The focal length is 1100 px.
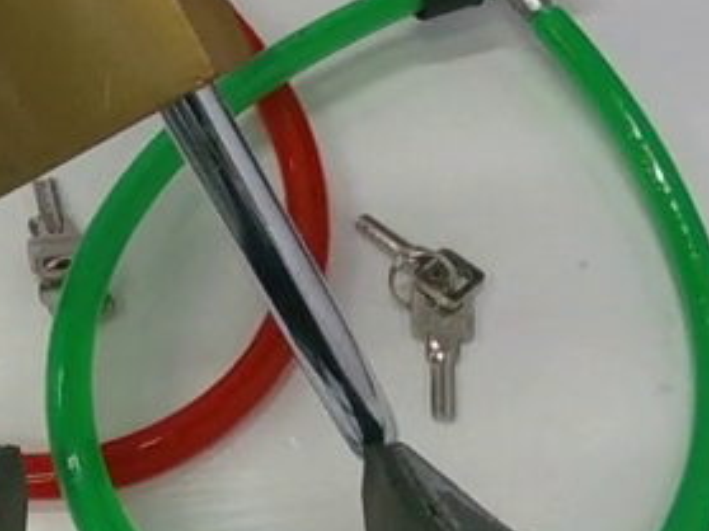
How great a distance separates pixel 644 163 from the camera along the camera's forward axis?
13.44 inches

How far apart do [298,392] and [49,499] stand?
2.91 inches

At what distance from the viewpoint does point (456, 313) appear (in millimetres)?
320

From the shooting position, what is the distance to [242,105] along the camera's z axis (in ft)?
1.092

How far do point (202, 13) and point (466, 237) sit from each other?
0.225 m

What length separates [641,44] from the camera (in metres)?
0.382

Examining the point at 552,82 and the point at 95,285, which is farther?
the point at 552,82

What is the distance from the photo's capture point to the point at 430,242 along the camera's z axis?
334mm

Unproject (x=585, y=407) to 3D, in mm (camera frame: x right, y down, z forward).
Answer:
(62, 40, 312)

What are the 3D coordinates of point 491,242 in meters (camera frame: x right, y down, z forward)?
(0.039, -0.006, 0.336)

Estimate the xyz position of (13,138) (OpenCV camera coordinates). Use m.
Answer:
(-0.040, -0.015, 0.126)

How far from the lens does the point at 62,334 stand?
11.07 inches

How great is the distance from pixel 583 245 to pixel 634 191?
0.026 metres

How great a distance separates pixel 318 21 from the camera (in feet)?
1.129

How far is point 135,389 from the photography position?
0.980 feet

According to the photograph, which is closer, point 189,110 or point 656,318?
point 189,110

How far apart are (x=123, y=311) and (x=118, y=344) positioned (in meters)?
0.011

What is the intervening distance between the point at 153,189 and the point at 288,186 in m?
0.042

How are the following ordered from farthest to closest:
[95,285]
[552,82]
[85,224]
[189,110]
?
1. [552,82]
2. [85,224]
3. [95,285]
4. [189,110]

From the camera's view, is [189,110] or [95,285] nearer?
[189,110]

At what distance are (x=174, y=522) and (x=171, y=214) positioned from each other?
0.096 metres

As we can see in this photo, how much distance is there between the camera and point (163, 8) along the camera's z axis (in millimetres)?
114

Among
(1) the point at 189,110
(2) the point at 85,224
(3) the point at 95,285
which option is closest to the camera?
(1) the point at 189,110
